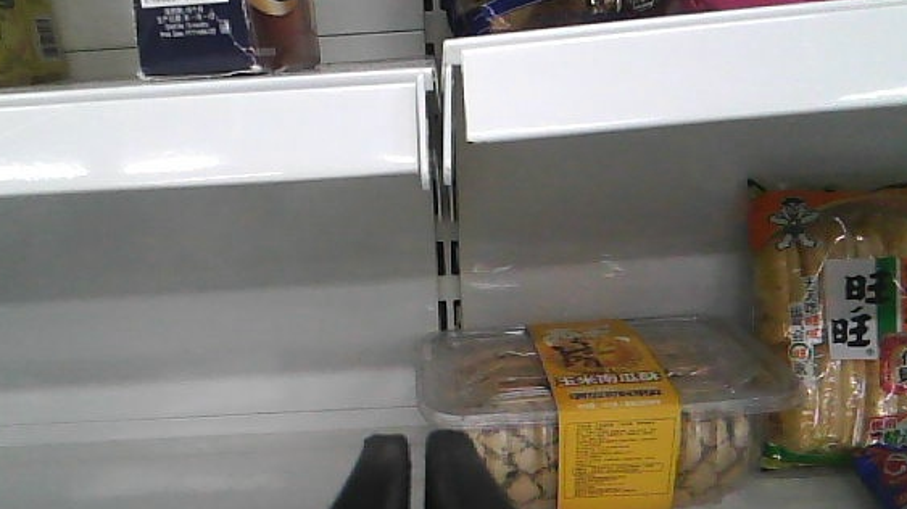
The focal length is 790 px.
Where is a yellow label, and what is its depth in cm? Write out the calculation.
Position in the image: (617, 403)
Endpoints: (560, 424), (679, 406)
Apparent size = √((679 - 560)² + (424 - 406)²) = 120 px
Real size ≈ 7.1 cm
Distance from the camera = focal length × real size / apparent size = 790 × 7.1 / 120 = 46.7 cm
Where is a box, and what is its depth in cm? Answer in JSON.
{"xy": [482, 384], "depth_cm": 52.8}
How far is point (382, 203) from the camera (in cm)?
61.2
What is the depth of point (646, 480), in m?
0.501
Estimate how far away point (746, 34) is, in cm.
23.2
